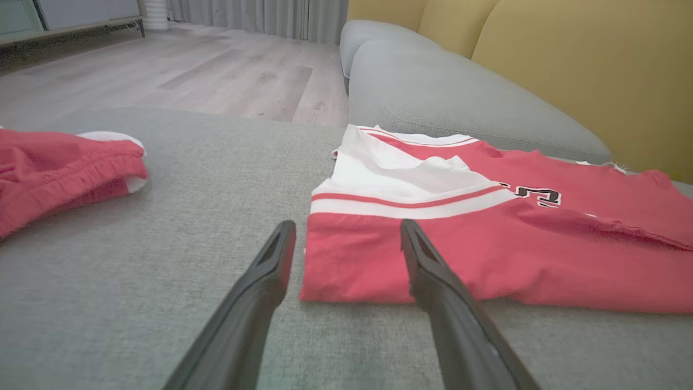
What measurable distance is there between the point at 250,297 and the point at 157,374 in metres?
0.073

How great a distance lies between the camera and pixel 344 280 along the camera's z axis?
0.132 m

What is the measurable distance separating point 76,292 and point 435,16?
2.386 m

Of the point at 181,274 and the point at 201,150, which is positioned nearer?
the point at 181,274

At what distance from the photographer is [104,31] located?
2066 mm

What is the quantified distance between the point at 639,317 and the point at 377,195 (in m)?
0.175

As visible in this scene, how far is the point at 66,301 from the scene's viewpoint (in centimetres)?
11.7

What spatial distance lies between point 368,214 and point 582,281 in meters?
0.125

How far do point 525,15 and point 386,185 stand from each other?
1260 millimetres

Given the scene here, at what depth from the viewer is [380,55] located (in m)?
0.915

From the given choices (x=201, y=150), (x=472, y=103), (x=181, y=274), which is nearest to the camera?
(x=181, y=274)

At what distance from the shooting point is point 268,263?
0.265 ft

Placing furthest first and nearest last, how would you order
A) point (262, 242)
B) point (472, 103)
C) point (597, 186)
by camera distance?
point (472, 103)
point (597, 186)
point (262, 242)

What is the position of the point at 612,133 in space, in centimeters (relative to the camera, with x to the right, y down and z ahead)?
(65.2, -18.1, 62.2)

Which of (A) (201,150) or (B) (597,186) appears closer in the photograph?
(A) (201,150)

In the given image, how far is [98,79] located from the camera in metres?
1.294

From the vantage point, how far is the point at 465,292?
0.073m

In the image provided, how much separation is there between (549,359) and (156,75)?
1.947m

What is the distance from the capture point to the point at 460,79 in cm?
68.8

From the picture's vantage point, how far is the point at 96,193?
0.158m

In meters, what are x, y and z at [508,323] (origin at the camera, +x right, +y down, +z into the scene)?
(0.085, 0.061, 0.137)

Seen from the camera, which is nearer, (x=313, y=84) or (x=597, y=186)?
(x=597, y=186)

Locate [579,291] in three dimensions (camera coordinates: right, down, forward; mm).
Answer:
(128, 47, 142)
